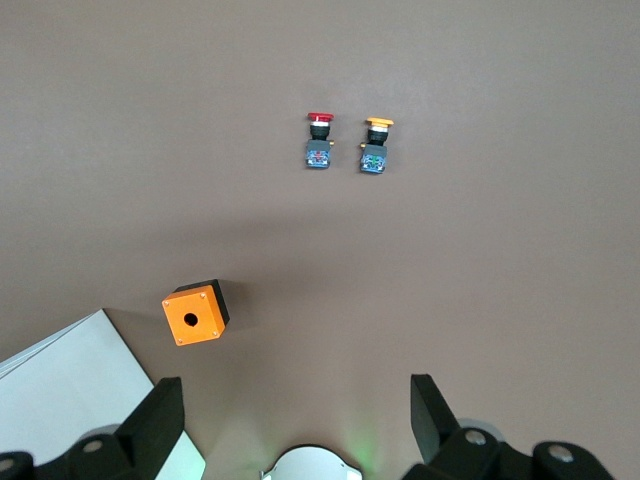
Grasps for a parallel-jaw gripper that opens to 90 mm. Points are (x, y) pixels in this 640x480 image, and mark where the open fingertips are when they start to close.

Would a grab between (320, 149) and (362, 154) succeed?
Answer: No

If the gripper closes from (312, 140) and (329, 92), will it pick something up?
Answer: No

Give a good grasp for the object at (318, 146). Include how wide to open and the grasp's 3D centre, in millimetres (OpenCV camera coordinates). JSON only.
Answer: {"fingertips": [[302, 139], [340, 142]], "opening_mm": 56, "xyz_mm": [-1, -149, 574]}

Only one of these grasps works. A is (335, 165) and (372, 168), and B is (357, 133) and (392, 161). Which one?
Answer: B

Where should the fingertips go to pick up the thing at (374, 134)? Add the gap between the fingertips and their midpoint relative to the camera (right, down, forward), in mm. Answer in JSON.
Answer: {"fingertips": [[353, 143], [392, 148]], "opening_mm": 57, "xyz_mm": [75, -142, 573]}

